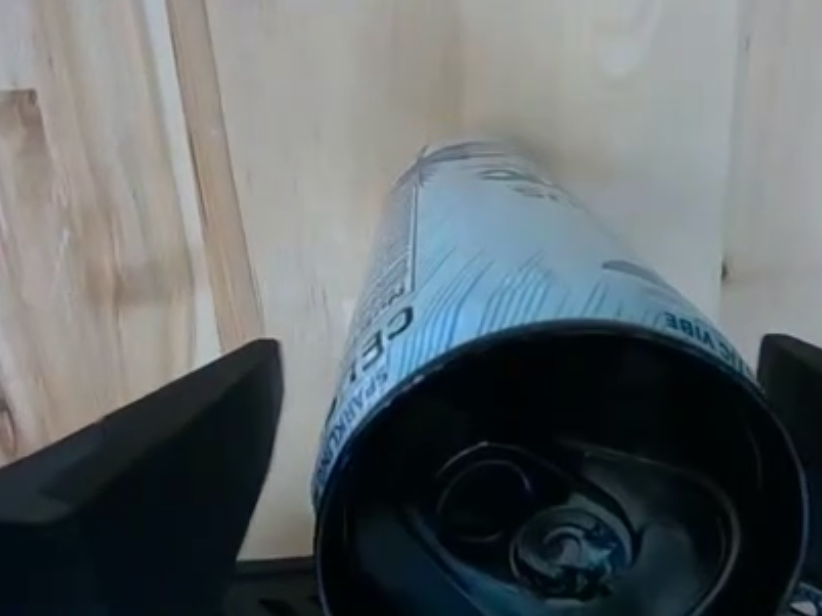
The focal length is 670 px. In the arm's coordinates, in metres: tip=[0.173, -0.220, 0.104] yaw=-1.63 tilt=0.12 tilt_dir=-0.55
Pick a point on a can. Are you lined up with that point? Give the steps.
Can: at (557, 473)
Going straight down, the gripper lands at: (519, 373)
Offset right in the image ≈ -0.001 m
Offset up in the image ≈ 0.003 m
Image right, in the arm's axes = (cos(yaw), sin(yaw)) = (cos(-1.63), sin(-1.63)) = (-0.059, -0.998)
Image up, in the arm's axes = (-sin(yaw), cos(yaw)) = (0.998, -0.059)
Move = offset right × image right + offset up × image up = -0.001 × (-0.059, -0.998) + 0.003 × (0.998, -0.059) = (0.003, 0.001) m
Target = tip + move = (0.173, -0.220) + (0.003, 0.001) = (0.176, -0.219) m
Distance to move = √(0.003² + 0.001²) = 0.003 m
Lined up (within 0.02 m)? 0.003 < 0.02, so yes
